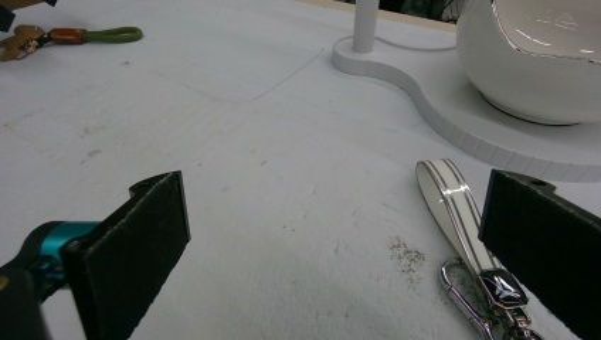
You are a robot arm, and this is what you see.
Which of the striped key strap @ [452, 206] and the spot at [150, 57] is at the greater distance from the camera?
A) the spot at [150, 57]
B) the striped key strap @ [452, 206]
Answer: A)
Which is at less depth: the spot at [564, 138] or the spot at [435, 237]?
A) the spot at [564, 138]
B) the spot at [435, 237]
Answer: B)
what depth is the spot at [350, 237] at
A) 101 mm
B) 168 mm
Answer: B)
closest to cam between the spot at [190, 255] and the spot at [94, 133]?
A) the spot at [94, 133]
B) the spot at [190, 255]
Answer: B)
So how far away from us is the spot at [535, 78] in this picture?
A) 172 mm
B) 49 mm
C) 92 mm
Answer: A)
How far from the striped key strap @ [452, 206] is the spot at [190, 255]?
A) 35 mm
B) 140 mm
C) 282 mm
D) 69 mm
Answer: B)
